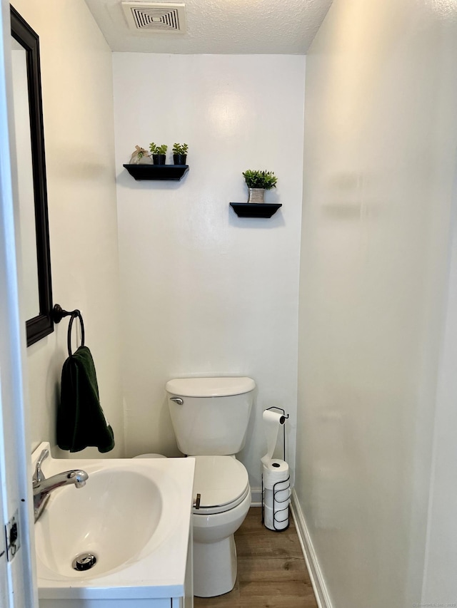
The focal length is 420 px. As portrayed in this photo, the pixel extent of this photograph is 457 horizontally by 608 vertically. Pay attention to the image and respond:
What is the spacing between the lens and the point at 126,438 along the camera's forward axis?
2408mm

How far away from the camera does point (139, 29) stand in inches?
74.4

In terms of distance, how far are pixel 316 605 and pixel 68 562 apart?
119cm

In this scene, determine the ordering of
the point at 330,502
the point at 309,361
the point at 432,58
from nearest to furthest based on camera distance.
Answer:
the point at 432,58 < the point at 330,502 < the point at 309,361

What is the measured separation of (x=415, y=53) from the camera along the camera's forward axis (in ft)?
3.28

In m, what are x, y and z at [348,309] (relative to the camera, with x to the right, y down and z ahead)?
(0.43, 0.02, 1.52)

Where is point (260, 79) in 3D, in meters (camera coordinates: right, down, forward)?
(0.17, -1.17, 2.20)

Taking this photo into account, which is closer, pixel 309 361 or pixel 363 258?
pixel 363 258

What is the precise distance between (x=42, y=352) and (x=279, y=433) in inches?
62.2

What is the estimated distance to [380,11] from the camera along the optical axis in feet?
3.92

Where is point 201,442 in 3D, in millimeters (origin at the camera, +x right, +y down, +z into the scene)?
(-141, 731, 2229)

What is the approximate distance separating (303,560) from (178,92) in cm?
243

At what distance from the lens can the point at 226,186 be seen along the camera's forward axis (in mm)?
2262

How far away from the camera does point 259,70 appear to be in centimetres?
219

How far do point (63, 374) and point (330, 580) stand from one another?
4.36 ft

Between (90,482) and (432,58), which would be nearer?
(432,58)

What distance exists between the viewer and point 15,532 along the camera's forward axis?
579mm

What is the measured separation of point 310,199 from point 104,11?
3.97 feet

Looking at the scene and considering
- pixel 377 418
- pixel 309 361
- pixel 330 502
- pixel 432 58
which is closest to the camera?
pixel 432 58

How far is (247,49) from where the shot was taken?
2.12 m

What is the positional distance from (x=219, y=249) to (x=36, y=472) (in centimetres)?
147

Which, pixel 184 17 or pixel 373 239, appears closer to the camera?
pixel 373 239

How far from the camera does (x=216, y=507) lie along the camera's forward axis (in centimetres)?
179
